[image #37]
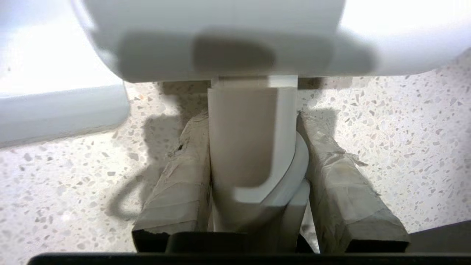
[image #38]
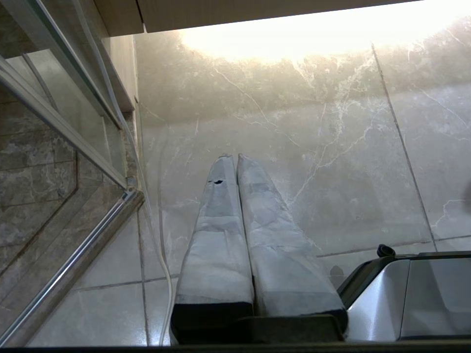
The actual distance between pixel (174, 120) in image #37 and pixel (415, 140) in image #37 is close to 17 centimeters.
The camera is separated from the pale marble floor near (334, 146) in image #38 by 69 centimeters.
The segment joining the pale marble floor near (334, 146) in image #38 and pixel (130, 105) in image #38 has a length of 43 centimeters.
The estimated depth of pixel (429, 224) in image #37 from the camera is 20 centimeters.
